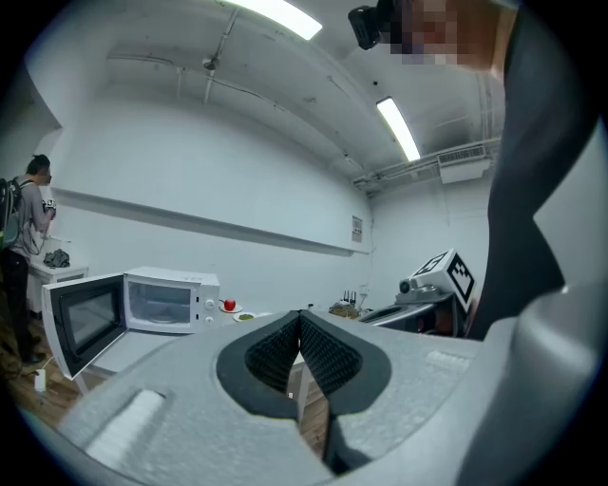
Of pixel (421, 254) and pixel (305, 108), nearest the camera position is pixel (305, 108).
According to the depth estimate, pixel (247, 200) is 1.65 m from the camera.
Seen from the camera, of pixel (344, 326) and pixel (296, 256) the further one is pixel (296, 256).
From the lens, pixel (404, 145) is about 1.57 m away.
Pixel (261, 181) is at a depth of 1.77 m.
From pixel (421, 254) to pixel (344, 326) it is 3.47 m.
